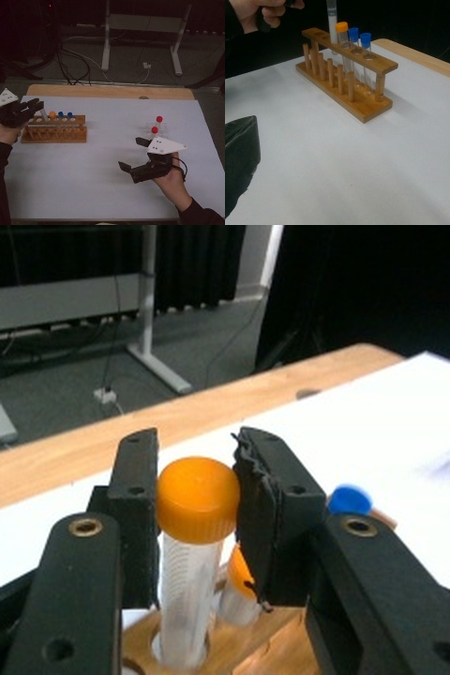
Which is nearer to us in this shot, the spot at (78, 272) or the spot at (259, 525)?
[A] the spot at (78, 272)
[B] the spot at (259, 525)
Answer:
B
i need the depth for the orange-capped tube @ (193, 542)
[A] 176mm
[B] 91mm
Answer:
B
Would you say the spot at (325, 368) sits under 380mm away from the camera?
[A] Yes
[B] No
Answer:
B
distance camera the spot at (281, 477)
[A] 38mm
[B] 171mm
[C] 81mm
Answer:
C
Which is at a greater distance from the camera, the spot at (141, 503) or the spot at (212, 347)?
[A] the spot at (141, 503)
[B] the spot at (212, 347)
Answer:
B
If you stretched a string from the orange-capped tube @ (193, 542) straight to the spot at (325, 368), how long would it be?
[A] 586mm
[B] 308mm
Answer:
A
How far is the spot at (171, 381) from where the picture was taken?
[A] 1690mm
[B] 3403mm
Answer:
A
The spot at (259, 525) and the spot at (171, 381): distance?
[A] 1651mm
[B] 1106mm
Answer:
A
